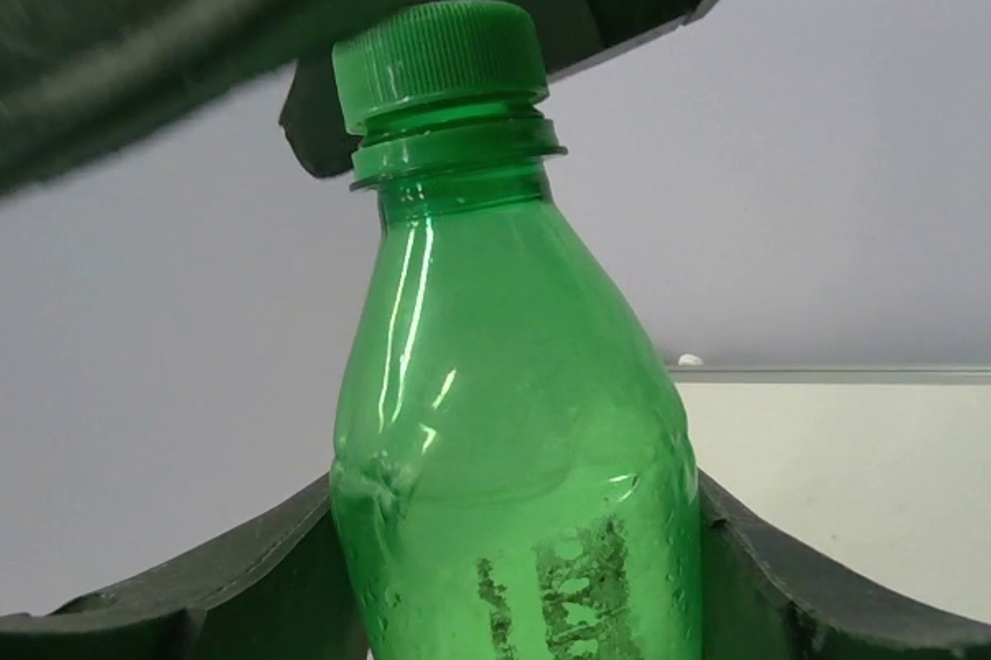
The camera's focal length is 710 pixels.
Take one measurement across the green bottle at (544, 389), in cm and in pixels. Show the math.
Physical size ≈ 4.8 cm
Endpoints: (341, 394), (671, 386)
Size in the image = √((671 − 341)² + (394 − 386)²) = 330 px
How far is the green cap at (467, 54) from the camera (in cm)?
9.7
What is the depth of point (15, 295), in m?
0.544
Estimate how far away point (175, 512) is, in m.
0.636
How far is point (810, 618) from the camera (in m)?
0.071
